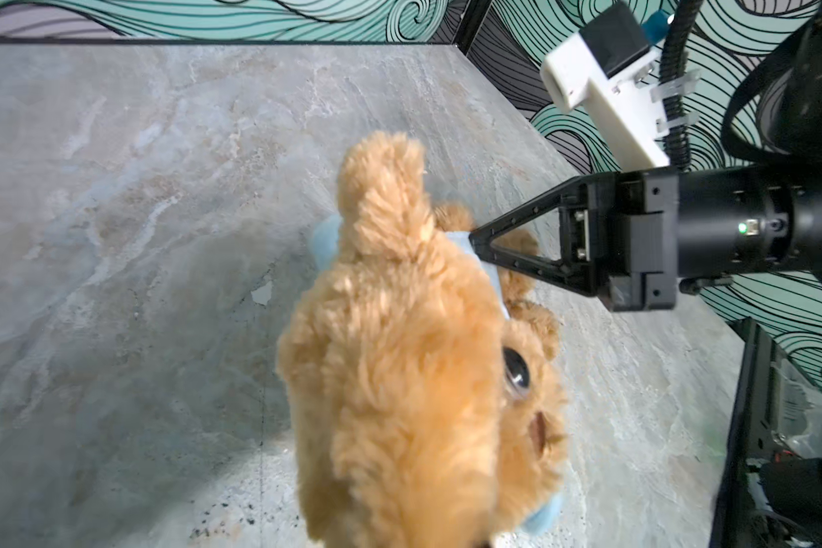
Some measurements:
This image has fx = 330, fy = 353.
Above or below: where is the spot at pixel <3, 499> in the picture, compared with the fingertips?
Below
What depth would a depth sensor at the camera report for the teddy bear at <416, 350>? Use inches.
Approx. 3 inches
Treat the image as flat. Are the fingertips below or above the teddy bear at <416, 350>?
Below
